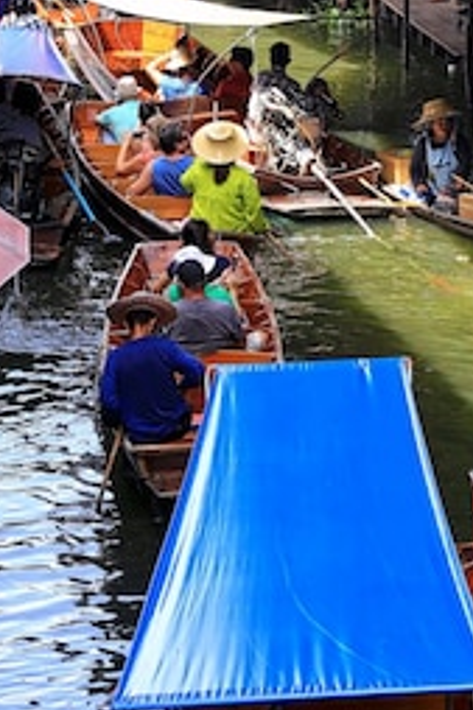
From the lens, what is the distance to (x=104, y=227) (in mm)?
19703

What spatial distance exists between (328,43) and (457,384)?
11488 mm

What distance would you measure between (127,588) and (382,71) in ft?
43.6

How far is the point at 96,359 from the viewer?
1703 centimetres

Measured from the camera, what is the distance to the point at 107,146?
66.8 ft

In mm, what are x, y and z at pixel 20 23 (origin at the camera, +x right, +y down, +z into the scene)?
(-1876, -2883, 21908)

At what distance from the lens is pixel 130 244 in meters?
19.2

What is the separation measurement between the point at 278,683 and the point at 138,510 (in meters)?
5.51

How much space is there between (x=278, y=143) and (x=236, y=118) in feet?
1.80

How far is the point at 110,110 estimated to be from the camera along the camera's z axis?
20.7 meters

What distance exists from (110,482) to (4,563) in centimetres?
113

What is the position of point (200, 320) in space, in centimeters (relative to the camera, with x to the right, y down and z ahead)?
(-21, -20, 1452)

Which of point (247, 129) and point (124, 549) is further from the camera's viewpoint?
point (247, 129)

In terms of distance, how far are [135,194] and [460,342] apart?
3004 mm

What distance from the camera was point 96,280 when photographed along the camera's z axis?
60.9 ft

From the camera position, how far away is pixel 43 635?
41.7 feet

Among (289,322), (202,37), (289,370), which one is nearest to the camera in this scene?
(289,370)

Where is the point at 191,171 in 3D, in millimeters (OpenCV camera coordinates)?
(-317, -1297, 17919)

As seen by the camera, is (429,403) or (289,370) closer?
(289,370)

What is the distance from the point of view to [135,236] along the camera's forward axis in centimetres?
1891

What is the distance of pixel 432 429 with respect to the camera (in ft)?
50.9

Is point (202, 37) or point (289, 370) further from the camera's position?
point (202, 37)

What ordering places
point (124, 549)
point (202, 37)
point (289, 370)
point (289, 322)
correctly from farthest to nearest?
point (202, 37), point (289, 322), point (124, 549), point (289, 370)
